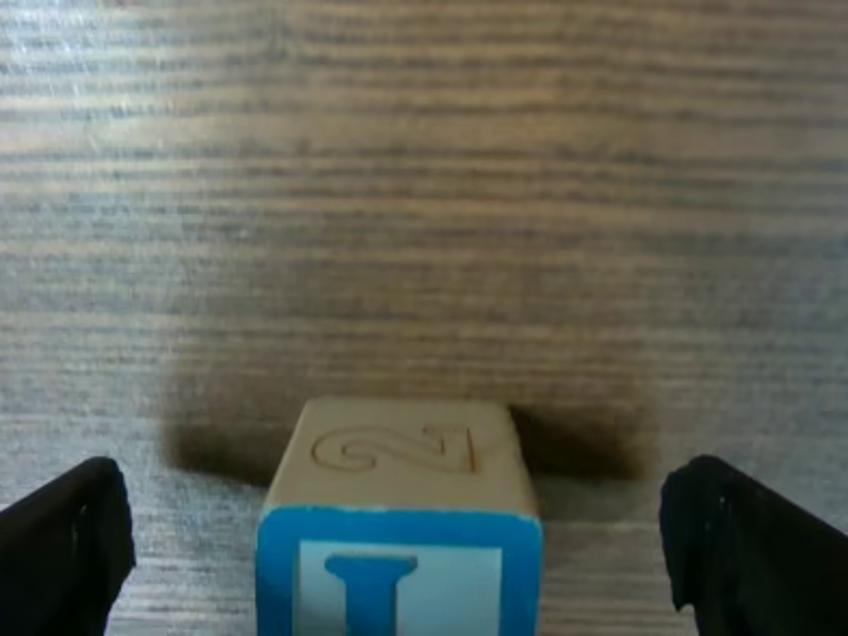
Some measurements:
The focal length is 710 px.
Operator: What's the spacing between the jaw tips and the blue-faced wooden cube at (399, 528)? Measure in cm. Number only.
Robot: 2.2
